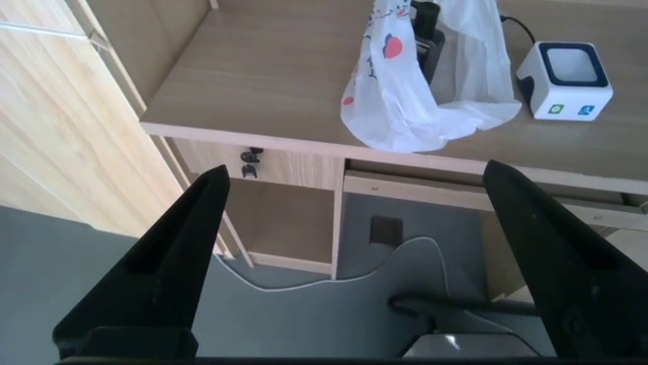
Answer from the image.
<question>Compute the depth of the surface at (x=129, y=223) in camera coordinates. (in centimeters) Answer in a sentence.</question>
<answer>The surface at (x=129, y=223) has a depth from the camera of 101.8 centimeters.</answer>
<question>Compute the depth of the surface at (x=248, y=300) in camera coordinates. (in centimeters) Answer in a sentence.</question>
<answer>The surface at (x=248, y=300) has a depth from the camera of 107.3 centimeters.</answer>
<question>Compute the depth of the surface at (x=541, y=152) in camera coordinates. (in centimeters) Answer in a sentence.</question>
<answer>The surface at (x=541, y=152) has a depth from the camera of 48.9 centimeters.</answer>
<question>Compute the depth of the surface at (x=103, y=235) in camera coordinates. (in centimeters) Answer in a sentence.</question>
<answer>The surface at (x=103, y=235) has a depth from the camera of 121.9 centimeters.</answer>
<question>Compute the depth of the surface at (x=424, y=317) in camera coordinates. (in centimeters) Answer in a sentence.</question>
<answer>The surface at (x=424, y=317) has a depth from the camera of 103.2 centimeters.</answer>
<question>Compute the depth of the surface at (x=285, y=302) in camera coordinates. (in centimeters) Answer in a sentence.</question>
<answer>The surface at (x=285, y=302) has a depth from the camera of 106.8 centimeters.</answer>
